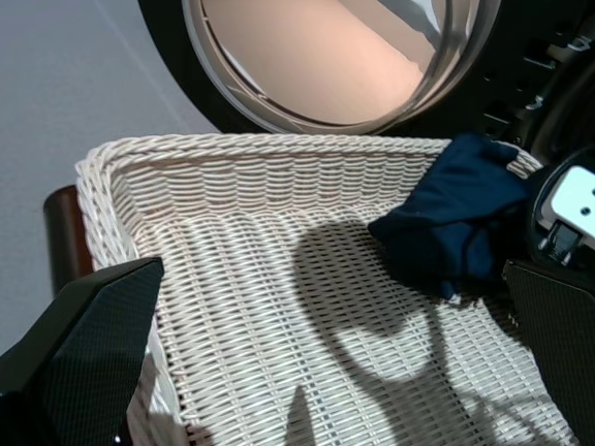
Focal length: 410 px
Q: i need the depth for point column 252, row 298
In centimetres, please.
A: 27.9 centimetres
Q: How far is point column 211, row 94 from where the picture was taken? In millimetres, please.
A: 483 millimetres
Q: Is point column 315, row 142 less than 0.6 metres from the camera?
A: yes
